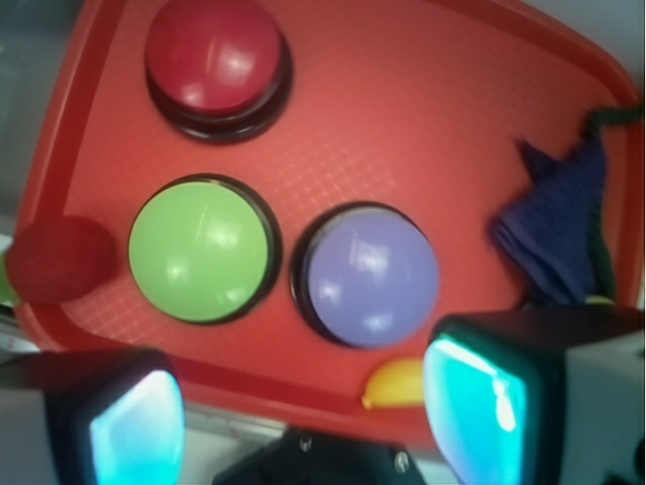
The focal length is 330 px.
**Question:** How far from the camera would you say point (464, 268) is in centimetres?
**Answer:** about 21.2 centimeters

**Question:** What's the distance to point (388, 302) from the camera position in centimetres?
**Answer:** about 17.2 centimeters

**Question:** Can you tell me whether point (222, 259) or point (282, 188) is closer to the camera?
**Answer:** point (222, 259)

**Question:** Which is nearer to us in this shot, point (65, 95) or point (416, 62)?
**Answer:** point (65, 95)

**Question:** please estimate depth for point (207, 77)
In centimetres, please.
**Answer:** about 16.8 centimeters

